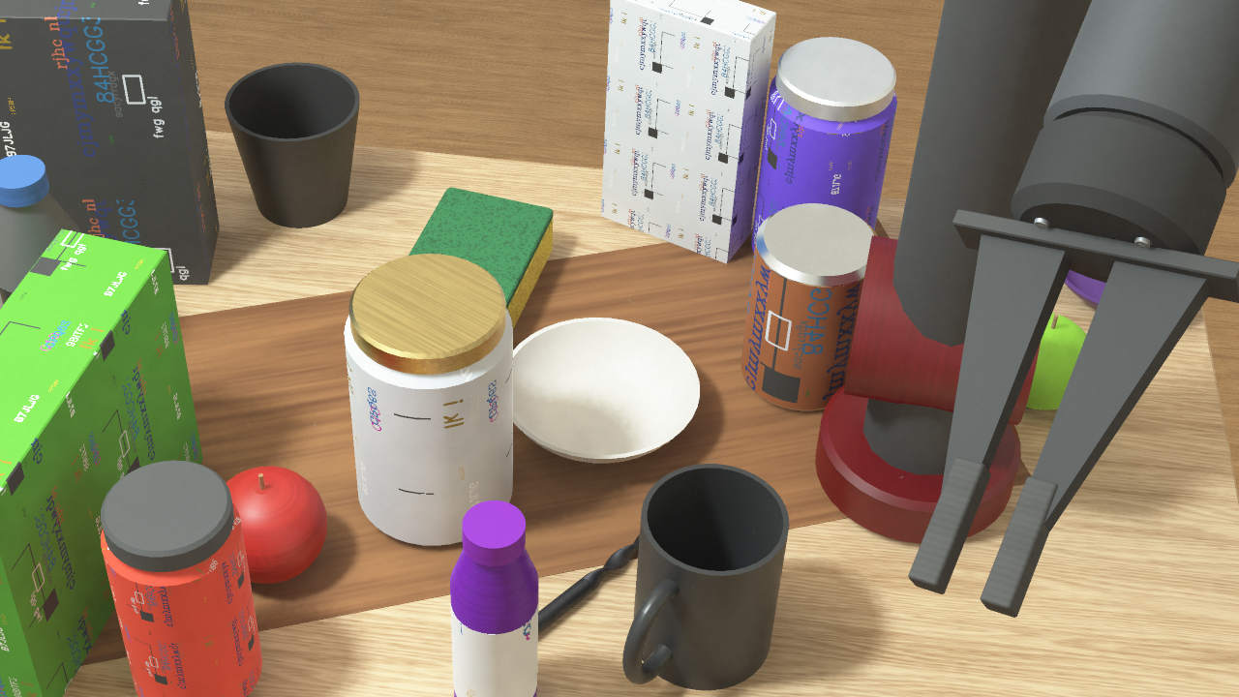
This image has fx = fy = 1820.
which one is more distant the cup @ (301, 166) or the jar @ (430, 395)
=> Farther: the cup
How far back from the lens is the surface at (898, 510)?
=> It's roughly 1.022m from the lens.
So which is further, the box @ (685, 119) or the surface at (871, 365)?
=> Probably the box @ (685, 119).
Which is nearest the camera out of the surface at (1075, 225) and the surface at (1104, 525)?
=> The surface at (1075, 225) is in front.
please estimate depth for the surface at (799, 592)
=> 1.013m from the camera.
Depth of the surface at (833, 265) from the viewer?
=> Roughly 1.048m from the viewpoint.
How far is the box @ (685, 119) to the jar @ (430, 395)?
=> The distance is about 0.308m.
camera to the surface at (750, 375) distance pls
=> The surface at (750, 375) sits about 1.117m away.
